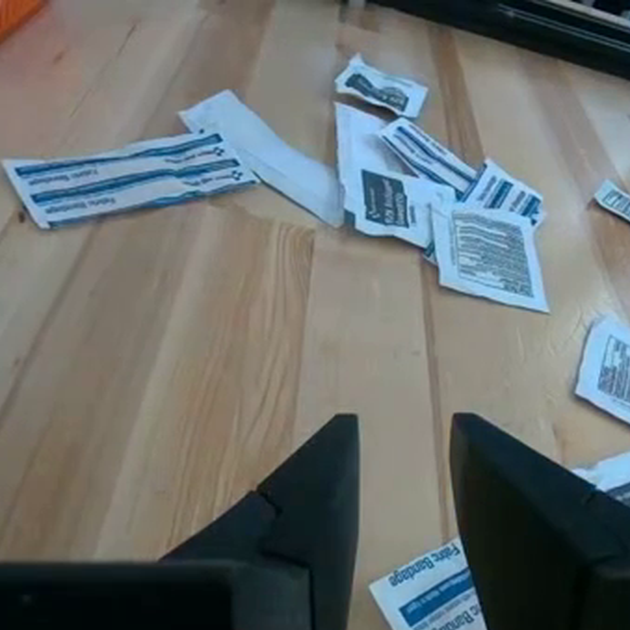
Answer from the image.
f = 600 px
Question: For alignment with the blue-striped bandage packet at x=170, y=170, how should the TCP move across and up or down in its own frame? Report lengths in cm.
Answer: It's 8.4 cm left and 3.7 cm up.

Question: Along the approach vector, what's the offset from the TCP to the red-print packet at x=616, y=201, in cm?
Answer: 23.6 cm from the fingertips.

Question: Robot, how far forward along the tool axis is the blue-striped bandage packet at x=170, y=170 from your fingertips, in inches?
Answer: That'd be 6.0 in.

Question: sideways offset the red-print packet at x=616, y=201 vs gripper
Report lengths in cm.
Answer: Close to 13.2 cm right.

